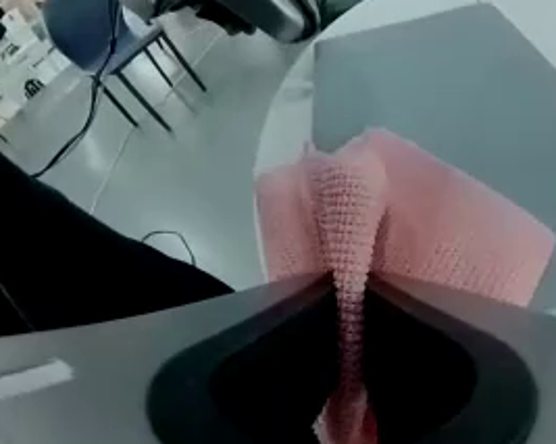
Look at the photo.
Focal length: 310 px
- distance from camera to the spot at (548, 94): 11.8cm
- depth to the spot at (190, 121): 158.0cm
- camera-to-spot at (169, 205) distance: 132.8cm
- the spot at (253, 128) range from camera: 135.8cm
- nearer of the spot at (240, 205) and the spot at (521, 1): the spot at (521, 1)
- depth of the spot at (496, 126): 12.6cm
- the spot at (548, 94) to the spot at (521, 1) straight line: 15.7cm
